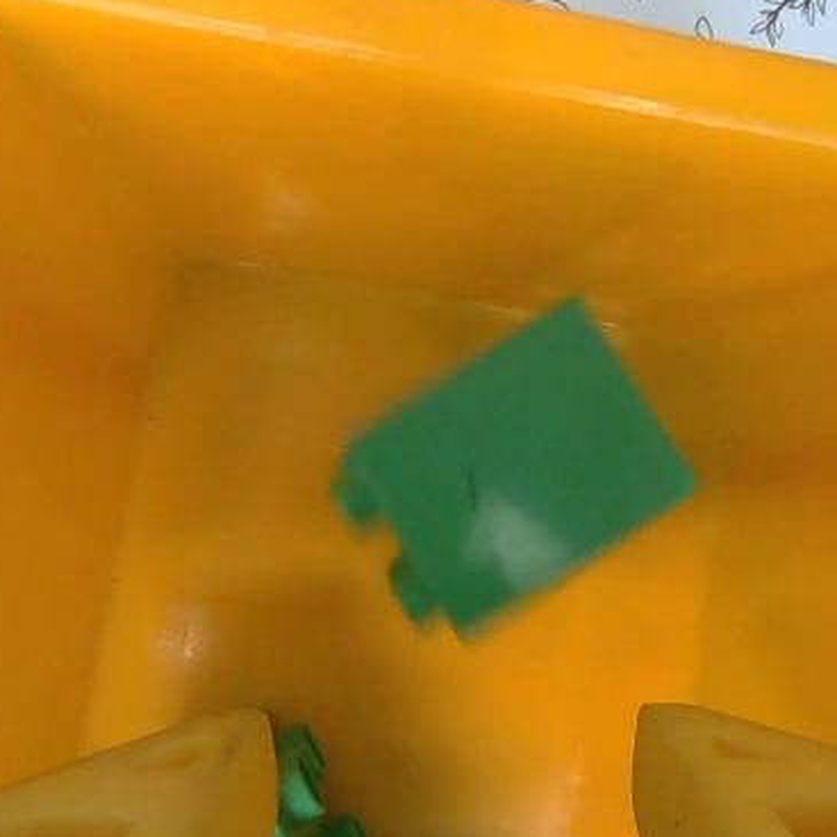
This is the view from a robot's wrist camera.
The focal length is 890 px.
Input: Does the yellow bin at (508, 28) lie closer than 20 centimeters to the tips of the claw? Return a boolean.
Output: True
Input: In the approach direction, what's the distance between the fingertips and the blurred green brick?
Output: 2.7 centimeters
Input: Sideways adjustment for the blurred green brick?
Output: 0.8 centimeters to the right
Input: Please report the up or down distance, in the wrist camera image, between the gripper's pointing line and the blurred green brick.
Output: 2.0 centimeters up
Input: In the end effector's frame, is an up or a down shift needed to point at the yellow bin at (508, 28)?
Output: Up
